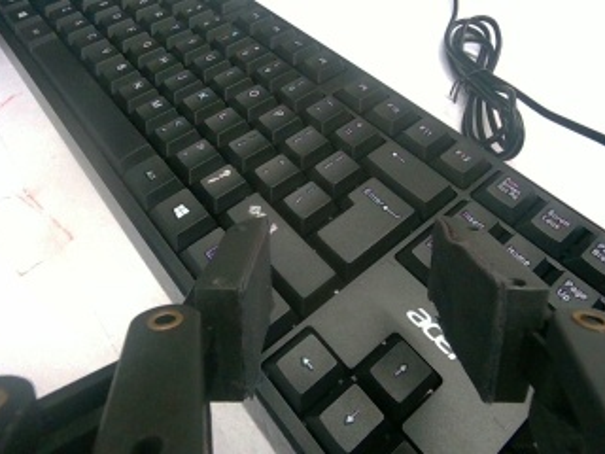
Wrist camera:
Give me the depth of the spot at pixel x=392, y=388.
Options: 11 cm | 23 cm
11 cm
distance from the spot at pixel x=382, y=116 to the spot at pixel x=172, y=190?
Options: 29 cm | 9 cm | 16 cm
9 cm
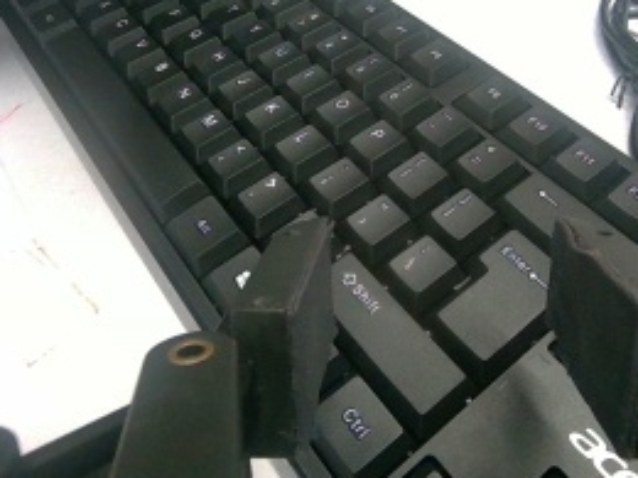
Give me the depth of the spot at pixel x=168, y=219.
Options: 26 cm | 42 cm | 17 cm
17 cm
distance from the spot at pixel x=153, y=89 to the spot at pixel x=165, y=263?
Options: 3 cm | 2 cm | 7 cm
7 cm
